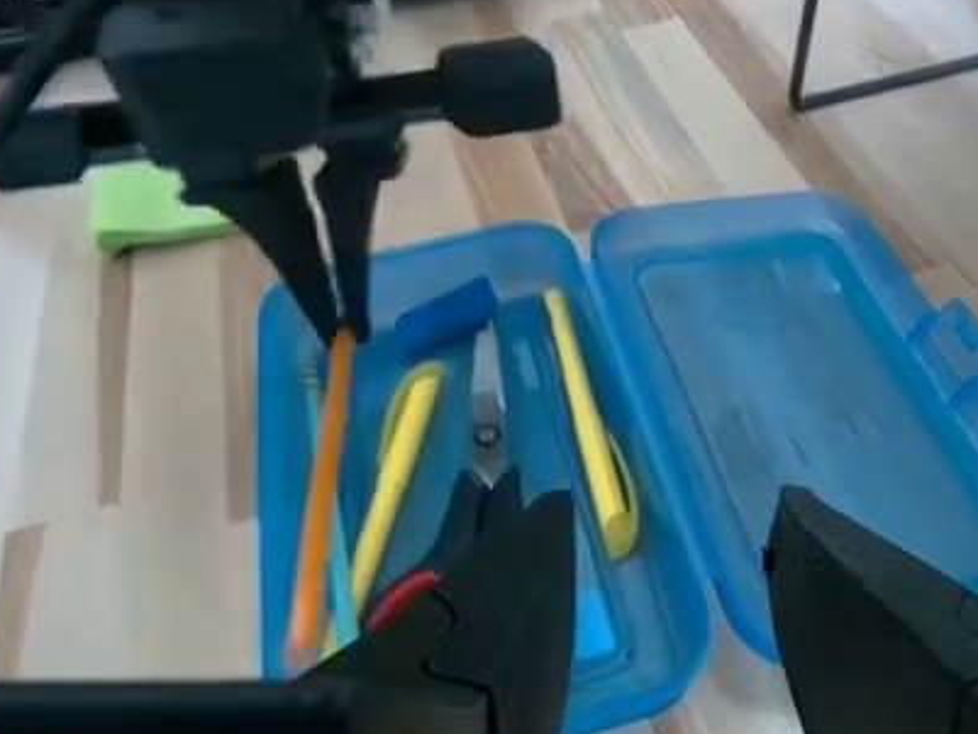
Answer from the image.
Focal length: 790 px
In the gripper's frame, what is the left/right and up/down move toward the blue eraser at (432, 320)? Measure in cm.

Left 8.8 centimetres, then down 4.4 centimetres.

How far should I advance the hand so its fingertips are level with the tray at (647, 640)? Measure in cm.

13.8 centimetres.

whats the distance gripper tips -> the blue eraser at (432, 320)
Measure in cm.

27.6 centimetres.

